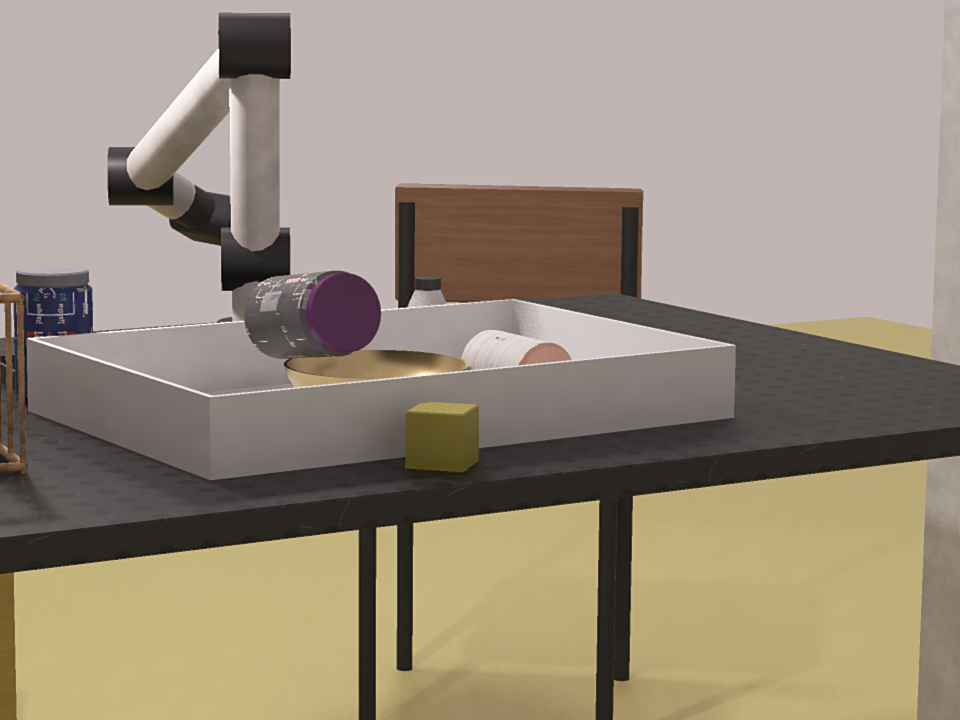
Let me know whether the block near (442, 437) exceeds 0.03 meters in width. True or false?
True.
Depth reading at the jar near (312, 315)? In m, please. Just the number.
2.4
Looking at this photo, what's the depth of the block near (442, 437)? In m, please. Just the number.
2.3
